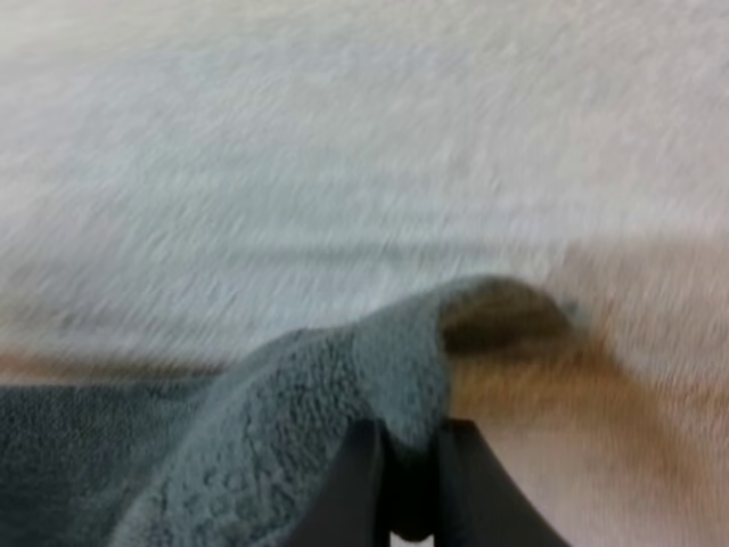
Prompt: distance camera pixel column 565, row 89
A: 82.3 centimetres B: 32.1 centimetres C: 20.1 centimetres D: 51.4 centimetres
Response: B: 32.1 centimetres

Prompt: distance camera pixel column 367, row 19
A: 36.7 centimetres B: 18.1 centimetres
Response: A: 36.7 centimetres

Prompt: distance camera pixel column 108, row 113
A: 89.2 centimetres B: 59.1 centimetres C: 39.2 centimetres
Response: C: 39.2 centimetres

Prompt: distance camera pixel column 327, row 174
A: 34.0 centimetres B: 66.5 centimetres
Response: A: 34.0 centimetres

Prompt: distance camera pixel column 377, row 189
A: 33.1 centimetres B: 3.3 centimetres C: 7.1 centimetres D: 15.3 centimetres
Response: A: 33.1 centimetres

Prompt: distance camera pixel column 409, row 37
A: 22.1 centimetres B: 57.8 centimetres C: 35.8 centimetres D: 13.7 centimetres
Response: C: 35.8 centimetres

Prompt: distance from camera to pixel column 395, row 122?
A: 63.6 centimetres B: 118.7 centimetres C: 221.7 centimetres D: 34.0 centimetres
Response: D: 34.0 centimetres

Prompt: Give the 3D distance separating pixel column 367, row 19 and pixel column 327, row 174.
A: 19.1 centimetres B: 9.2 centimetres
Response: B: 9.2 centimetres

